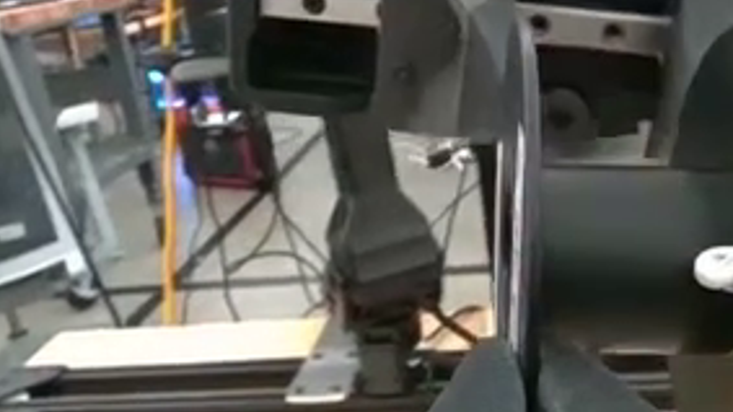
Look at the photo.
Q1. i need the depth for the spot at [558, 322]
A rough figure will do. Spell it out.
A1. Five inches.

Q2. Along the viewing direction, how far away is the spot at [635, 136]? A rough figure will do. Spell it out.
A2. Nine inches.

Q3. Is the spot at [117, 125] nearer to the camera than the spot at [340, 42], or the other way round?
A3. The spot at [340, 42].

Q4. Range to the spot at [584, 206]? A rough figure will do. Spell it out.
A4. Five inches.

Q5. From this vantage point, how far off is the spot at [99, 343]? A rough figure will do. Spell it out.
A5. Thirty-four inches.

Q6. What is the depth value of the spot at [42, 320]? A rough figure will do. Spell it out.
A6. One hundred two inches.

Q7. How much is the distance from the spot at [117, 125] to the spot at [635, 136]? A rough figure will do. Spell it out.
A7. One hundred eighteen inches.

